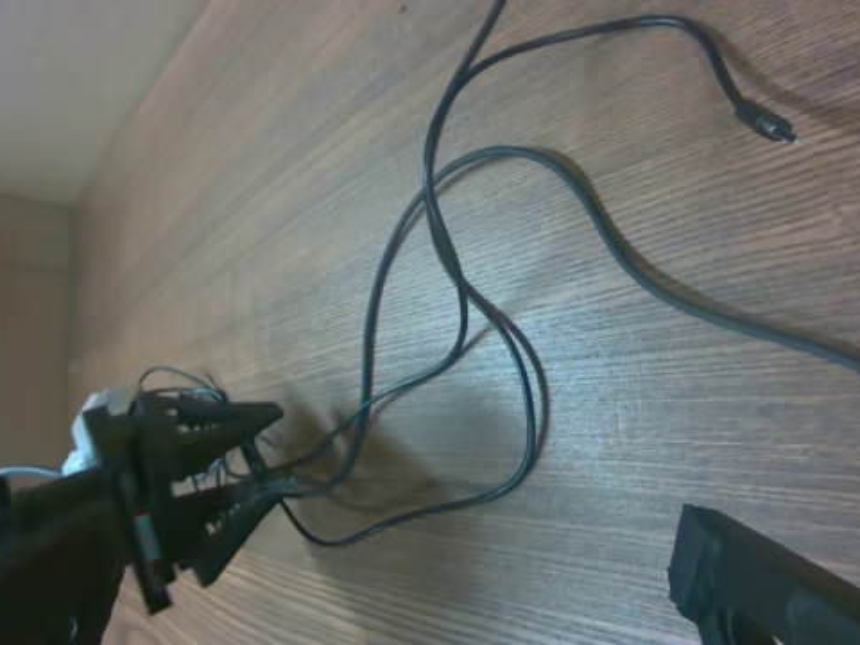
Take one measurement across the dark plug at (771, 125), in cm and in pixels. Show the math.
Actual size ≈ 2.1 cm
Edge pixels: (737, 108), (796, 138)
Size in the image = √((796 - 737)² + (138 - 108)²) = 66 px
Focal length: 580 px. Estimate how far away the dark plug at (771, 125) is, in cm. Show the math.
Depth = focal length × actual size / size in the image = 580 × 2.1 / 66 = 18.5 cm
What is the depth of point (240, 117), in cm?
48.5
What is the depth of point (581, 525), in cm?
22.6
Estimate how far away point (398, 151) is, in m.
0.32
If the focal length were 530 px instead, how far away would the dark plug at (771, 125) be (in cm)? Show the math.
Depth = focal length × actual size / size in the image = 530 × 2.1 / 66 = 16.9 cm
